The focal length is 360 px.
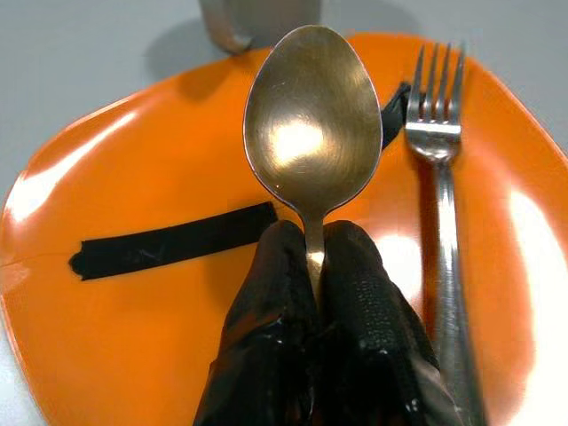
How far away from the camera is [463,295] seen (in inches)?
4.69

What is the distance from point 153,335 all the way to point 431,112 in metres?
0.143

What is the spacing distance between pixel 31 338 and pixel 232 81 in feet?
0.454

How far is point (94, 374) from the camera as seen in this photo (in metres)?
0.121

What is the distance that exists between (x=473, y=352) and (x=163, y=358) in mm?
102

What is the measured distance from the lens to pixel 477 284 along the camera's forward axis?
0.124m

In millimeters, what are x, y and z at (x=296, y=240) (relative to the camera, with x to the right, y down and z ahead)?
(3, 8, 88)

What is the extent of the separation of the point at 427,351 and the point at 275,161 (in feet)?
0.224

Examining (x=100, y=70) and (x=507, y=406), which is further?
(x=100, y=70)

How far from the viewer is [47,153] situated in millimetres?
159

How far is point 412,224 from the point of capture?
13.6 centimetres

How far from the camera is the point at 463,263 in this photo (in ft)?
0.420

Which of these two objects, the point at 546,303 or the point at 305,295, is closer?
the point at 305,295

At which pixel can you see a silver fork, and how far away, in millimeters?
[437, 151], 146 millimeters

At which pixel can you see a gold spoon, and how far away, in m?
[312, 116], 0.110 m

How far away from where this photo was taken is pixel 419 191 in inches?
5.67

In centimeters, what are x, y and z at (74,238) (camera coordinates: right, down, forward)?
(-8.6, 1.2, 14.9)

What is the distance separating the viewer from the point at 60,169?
15.8 cm

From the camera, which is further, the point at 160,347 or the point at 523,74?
the point at 523,74
